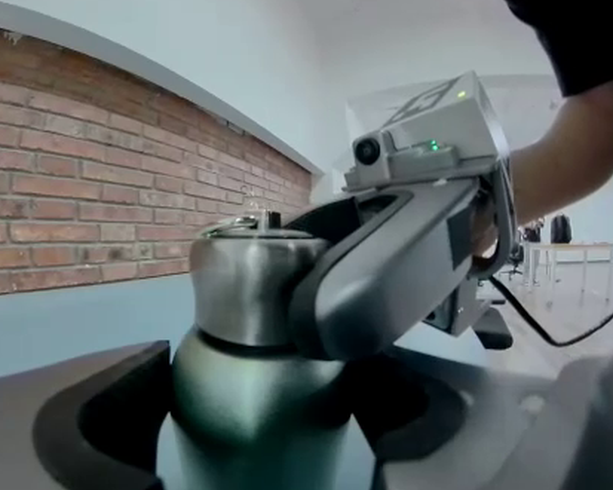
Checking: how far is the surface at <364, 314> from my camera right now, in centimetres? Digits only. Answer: 5
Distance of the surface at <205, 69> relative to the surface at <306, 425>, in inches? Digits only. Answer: 36
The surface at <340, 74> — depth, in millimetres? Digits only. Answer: 1705
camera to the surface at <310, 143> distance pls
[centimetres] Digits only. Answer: 144
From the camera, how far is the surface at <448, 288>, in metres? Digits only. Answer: 0.07
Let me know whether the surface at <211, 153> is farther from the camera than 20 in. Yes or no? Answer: yes
